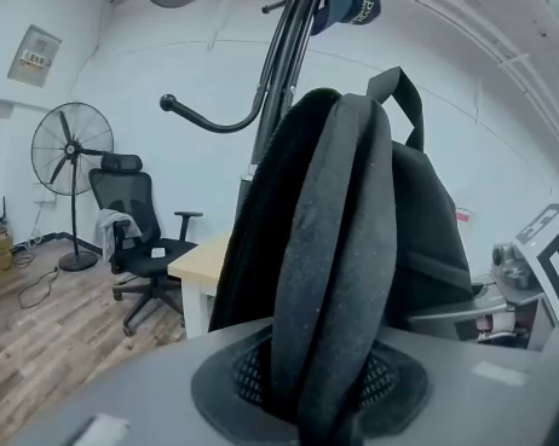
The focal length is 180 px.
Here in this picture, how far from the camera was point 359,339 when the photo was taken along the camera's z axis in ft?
0.21

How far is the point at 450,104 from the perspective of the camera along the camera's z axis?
1.04m

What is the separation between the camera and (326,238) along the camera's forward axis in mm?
72

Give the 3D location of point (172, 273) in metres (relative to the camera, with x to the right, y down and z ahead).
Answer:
(-0.255, 0.118, 0.400)

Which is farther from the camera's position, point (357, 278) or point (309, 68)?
point (309, 68)

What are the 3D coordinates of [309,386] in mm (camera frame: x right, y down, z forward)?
(12, 77, 67)

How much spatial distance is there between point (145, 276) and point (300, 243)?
112.5 cm

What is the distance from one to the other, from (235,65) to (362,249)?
1710 millimetres

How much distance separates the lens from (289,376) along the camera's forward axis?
7.1 centimetres

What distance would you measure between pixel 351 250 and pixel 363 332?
1.38 inches

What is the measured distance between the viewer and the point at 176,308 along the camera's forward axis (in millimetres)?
1125

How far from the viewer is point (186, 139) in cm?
130.0

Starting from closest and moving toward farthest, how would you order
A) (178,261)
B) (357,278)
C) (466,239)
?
1. (357,278)
2. (178,261)
3. (466,239)

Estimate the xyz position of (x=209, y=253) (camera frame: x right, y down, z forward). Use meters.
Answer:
(-0.203, 0.087, 0.518)

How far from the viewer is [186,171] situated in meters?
1.34

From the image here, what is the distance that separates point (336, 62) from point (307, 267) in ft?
5.53

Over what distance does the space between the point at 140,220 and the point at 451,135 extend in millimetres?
2626

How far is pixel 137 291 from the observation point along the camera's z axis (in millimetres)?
1155

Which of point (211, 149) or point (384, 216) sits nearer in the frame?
point (384, 216)

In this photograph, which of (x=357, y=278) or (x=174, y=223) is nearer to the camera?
(x=357, y=278)

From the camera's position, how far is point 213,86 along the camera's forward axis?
4.001ft

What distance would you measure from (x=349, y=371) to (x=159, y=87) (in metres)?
2.01

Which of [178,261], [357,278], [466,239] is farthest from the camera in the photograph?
[466,239]
